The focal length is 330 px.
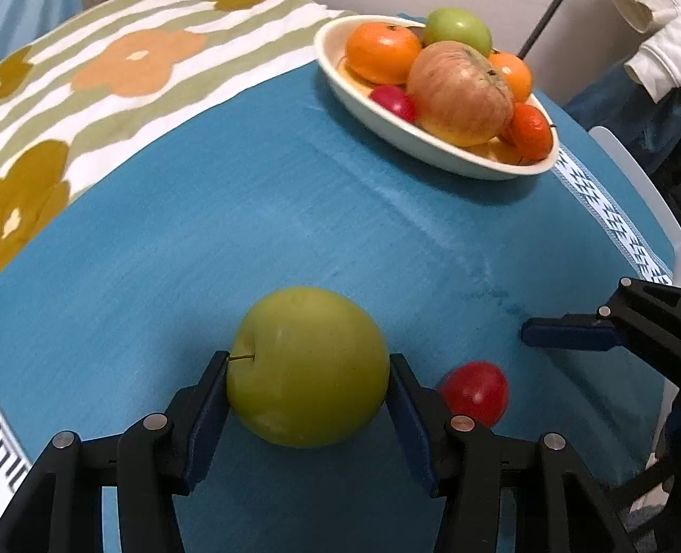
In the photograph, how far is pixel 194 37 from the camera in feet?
1.68

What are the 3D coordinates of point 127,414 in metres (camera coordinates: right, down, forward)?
(-0.088, 0.059, 0.107)

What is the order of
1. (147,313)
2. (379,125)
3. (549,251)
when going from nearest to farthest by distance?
(147,313) < (379,125) < (549,251)

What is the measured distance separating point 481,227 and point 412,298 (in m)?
0.07

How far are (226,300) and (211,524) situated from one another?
0.327 ft

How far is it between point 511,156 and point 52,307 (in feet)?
1.01

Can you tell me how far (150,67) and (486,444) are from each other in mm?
699

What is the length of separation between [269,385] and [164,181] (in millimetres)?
135

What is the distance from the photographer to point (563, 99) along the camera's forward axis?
2.007ft

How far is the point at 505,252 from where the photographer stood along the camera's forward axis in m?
0.18

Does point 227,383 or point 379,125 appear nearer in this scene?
point 227,383

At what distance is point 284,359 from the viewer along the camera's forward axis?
0.08 m

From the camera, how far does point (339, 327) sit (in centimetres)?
9.3

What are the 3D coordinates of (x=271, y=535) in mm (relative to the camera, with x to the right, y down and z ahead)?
(-25, 106, 101)

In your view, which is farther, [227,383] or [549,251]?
[549,251]

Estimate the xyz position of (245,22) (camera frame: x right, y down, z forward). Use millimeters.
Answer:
(-197, -573, 554)

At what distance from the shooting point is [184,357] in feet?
0.41

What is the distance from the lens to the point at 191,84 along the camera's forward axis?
456 millimetres

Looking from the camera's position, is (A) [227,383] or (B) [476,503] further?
(A) [227,383]

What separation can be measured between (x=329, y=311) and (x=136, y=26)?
86.2 centimetres

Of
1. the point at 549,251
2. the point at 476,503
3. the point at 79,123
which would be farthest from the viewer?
the point at 79,123

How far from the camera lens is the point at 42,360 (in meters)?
0.10

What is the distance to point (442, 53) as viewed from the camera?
152mm
